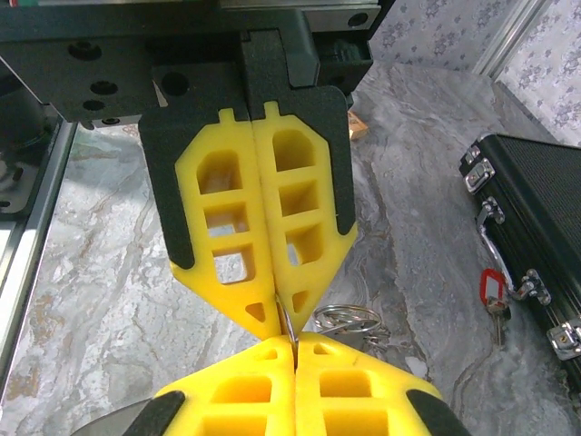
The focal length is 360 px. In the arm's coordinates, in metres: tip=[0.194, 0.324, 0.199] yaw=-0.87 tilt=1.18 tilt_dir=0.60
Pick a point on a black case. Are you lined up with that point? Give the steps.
Black case: pixel (535, 210)
Where the gripper would land if lowered straight down: below the image
Error right in the image ≈ 0.276 m
Error up in the image ≈ 0.203 m
Image right, in the arm's axes = (cos(yaw), sin(yaw)) = (cos(-0.87), sin(-0.87)) = (0.645, -0.764)
Image up, in the arm's axes = (-sin(yaw), cos(yaw)) = (0.764, 0.645)
Move = error right × image right + error up × image up = 0.276 × (0.645, -0.764) + 0.203 × (0.764, 0.645) = (0.333, -0.080) m
New position = tip + move = (0.194, 0.324) + (0.333, -0.080) = (0.527, 0.244) m
Distance to move = √(0.333² + (-0.080)²) = 0.342 m
Lined up (within 0.02 m)? 0.342 ≥ 0.02, so no
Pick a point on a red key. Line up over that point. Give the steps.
Red key: pixel (491, 288)
Where the gripper would land if lowered straight down: below the image
Error right in the image ≈ 0.249 m
Error up in the image ≈ 0.148 m
Image right, in the arm's axes = (cos(yaw), sin(yaw)) = (cos(-0.87), sin(-0.87)) = (0.645, -0.764)
Image up, in the arm's axes = (-sin(yaw), cos(yaw)) = (0.764, 0.645)
Move = error right × image right + error up × image up = 0.249 × (0.645, -0.764) + 0.148 × (0.764, 0.645) = (0.274, -0.095) m
New position = tip + move = (0.194, 0.324) + (0.274, -0.095) = (0.468, 0.229) m
Distance to move = √(0.274² + (-0.095)²) = 0.290 m
Lined up to begin with (within 0.02 m)? 0.290 ≥ 0.02, so no
